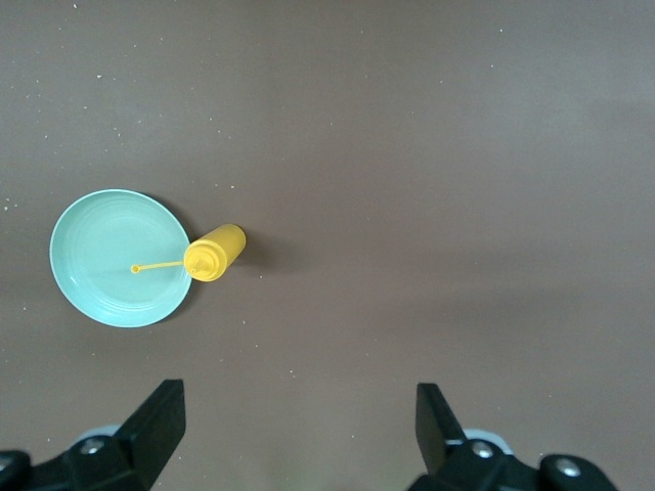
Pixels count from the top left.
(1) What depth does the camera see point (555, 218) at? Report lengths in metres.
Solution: About 0.579 metres.
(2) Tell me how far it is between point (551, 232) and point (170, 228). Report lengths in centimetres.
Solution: About 55.2 centimetres.
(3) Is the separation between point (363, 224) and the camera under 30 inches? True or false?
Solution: True.
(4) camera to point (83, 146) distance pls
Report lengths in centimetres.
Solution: About 54.4 centimetres.
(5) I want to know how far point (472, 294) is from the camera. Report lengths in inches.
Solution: About 23.5 inches.
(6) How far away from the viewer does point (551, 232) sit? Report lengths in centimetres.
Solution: About 58.2 centimetres.
